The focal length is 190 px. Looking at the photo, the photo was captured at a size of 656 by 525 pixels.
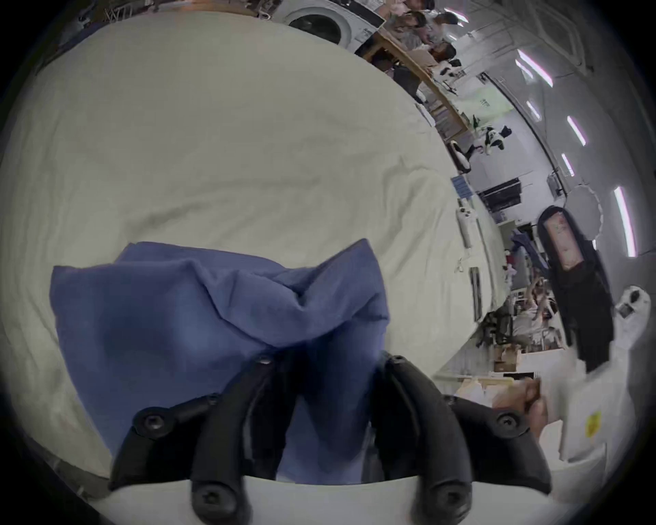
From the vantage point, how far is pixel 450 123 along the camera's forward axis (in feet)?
10.023

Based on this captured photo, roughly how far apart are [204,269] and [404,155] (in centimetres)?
42.9

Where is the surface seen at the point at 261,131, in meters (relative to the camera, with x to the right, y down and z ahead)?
(-0.073, -0.145, 0.174)

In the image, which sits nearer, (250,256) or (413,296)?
(250,256)

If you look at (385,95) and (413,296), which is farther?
(385,95)

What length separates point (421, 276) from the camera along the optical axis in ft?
0.938

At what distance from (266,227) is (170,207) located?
8.3cm

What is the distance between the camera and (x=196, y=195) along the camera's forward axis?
129 mm

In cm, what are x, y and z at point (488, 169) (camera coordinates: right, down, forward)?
(352.9, -206.2, 299.9)

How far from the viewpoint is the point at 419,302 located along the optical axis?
0.889 feet

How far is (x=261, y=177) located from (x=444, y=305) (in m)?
0.366

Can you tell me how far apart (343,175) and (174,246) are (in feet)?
0.663

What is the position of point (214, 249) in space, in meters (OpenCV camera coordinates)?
(-0.085, -0.010, 0.129)

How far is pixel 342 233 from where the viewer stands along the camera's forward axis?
20.8 cm

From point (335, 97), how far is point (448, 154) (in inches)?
30.72

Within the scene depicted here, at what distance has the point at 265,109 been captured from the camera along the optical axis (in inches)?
7.20

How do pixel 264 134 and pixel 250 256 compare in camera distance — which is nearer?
pixel 250 256

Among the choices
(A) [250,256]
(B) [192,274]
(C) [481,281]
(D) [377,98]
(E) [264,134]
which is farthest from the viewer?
(C) [481,281]

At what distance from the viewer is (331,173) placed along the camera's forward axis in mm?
219

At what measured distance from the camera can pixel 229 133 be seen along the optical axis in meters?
0.153

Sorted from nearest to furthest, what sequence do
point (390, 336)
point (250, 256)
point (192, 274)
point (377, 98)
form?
point (192, 274)
point (250, 256)
point (390, 336)
point (377, 98)

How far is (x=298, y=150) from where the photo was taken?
0.198 metres

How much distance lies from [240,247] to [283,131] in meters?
0.151
